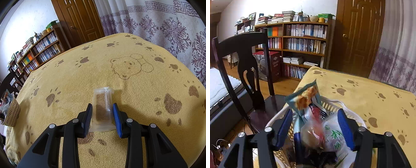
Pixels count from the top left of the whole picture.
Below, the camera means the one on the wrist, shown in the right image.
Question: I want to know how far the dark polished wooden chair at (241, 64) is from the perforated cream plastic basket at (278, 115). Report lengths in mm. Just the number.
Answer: 498

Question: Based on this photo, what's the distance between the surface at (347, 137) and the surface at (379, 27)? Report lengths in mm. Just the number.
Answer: 1862

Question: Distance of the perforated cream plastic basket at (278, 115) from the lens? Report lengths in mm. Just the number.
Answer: 157

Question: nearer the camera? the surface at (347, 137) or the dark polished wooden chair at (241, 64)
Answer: surface at (347, 137)

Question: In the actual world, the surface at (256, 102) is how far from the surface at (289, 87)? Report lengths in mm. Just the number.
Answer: 1065

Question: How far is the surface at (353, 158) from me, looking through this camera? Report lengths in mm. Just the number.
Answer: 102

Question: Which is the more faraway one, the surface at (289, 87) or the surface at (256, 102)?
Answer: surface at (289, 87)

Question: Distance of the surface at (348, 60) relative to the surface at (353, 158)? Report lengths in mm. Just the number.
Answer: 1729

